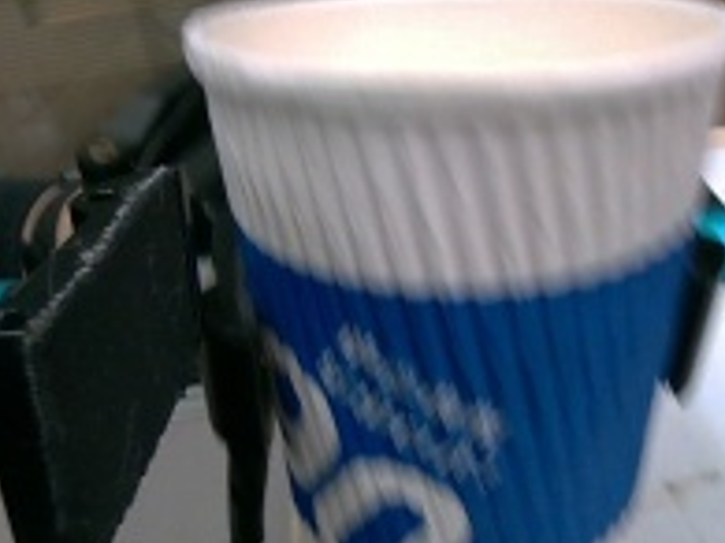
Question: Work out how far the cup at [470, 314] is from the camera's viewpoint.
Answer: 9.9 centimeters

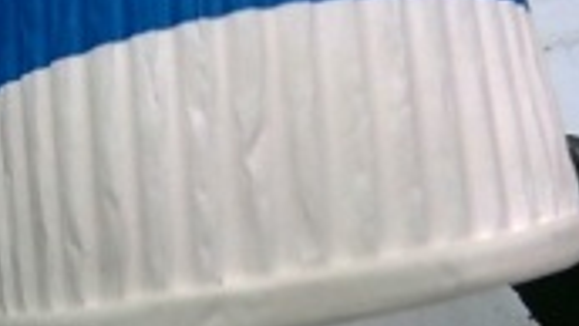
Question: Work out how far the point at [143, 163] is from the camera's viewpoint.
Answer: 6.7 centimeters

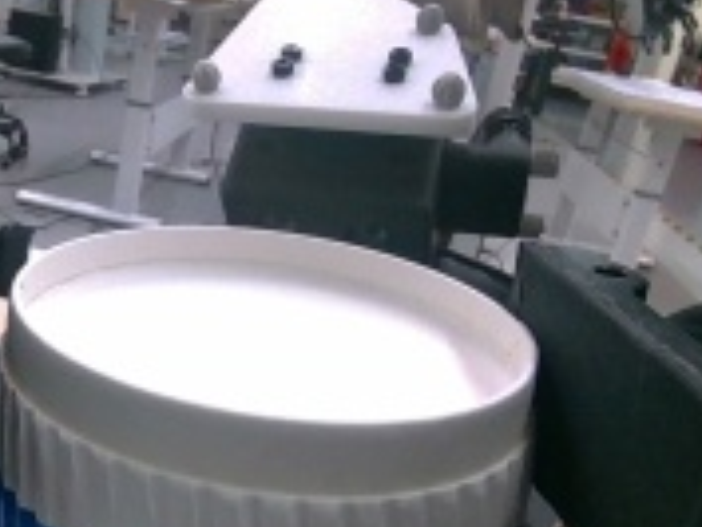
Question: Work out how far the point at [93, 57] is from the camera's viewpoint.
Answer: 438.8 centimeters

